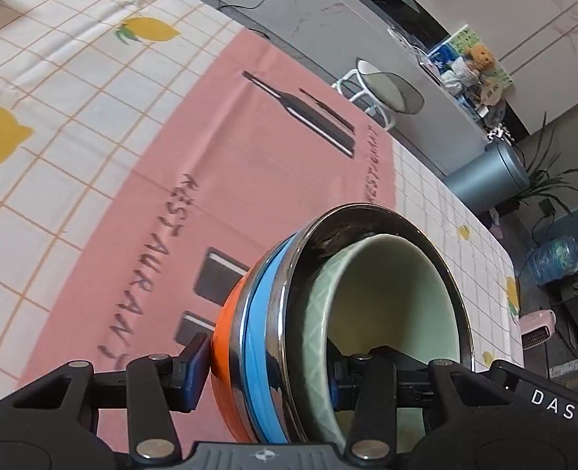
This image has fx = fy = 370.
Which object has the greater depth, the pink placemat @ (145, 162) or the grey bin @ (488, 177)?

It would be the grey bin.

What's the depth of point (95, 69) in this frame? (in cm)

Estimated at 29.0cm.

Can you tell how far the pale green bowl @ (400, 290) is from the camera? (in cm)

It's 16.7cm away.

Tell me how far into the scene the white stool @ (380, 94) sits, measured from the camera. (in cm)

I'd estimate 125.6cm.

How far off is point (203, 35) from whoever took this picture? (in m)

Somewhere near 0.408m.

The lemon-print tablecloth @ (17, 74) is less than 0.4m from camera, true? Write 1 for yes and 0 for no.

1

